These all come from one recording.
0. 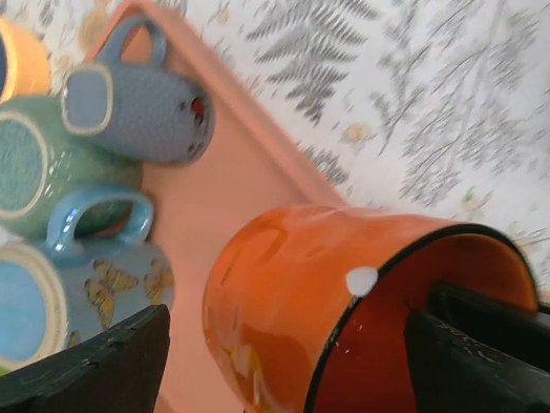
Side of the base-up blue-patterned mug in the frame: left.
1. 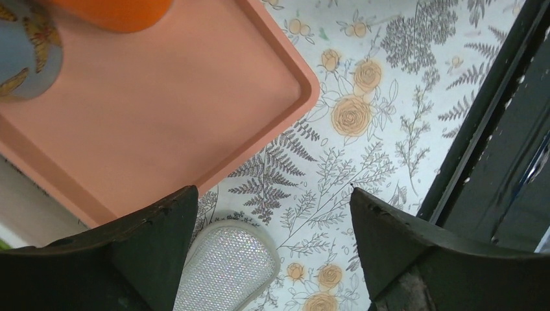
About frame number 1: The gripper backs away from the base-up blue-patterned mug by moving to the right.
